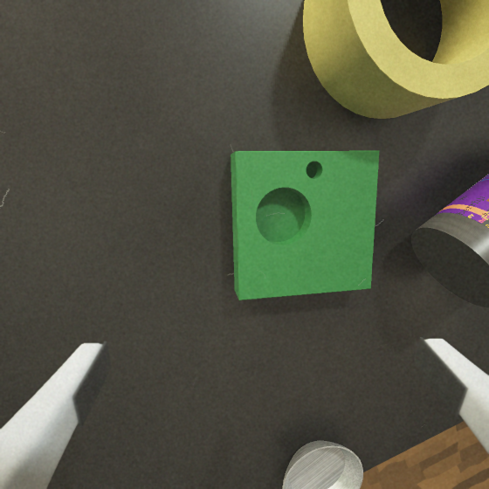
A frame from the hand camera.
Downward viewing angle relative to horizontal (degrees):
75°
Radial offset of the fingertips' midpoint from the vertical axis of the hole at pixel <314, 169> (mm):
75 millimetres
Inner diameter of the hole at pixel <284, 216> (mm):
33 millimetres
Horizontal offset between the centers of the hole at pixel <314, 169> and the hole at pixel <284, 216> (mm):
31 millimetres
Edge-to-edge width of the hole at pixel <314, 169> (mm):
10 millimetres
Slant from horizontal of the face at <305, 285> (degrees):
0°
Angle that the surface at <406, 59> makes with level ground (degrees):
0°
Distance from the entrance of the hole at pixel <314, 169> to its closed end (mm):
8 millimetres
